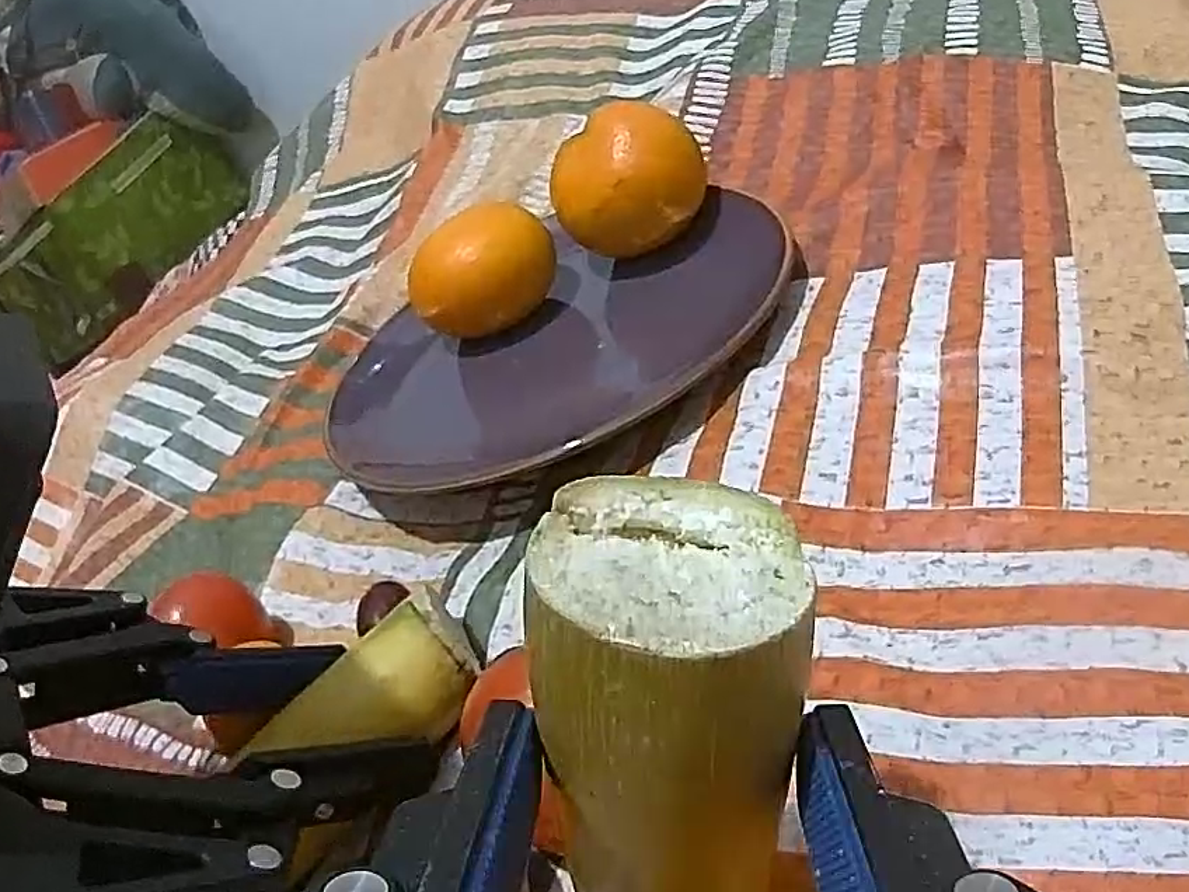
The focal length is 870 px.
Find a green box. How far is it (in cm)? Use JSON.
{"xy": [136, 215], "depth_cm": 132.9}
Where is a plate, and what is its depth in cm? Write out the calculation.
Pixel: (432, 411)
Endpoints: (335, 462), (784, 226)
Apparent size = sqrt((784 - 335)^2 + (462 - 226)^2) = 507 px
True size ≈ 19.0 cm
Depth = focal length * true size / apparent size = 870 * 19.0 / 507 = 32.6 cm
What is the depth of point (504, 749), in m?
0.11
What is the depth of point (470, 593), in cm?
25.9
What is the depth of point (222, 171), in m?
1.51
